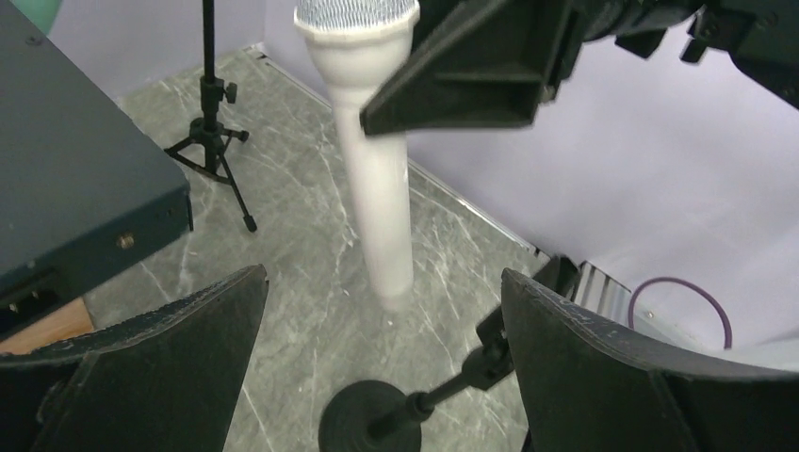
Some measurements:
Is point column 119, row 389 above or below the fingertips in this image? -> In the image, point column 119, row 389 is below the fingertips.
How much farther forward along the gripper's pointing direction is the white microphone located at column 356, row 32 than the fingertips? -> I'd say 6.6 centimetres.
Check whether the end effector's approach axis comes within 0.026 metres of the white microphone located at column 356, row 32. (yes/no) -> No.
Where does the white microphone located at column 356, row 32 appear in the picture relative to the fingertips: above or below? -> In the picture, the white microphone located at column 356, row 32 is above the fingertips.
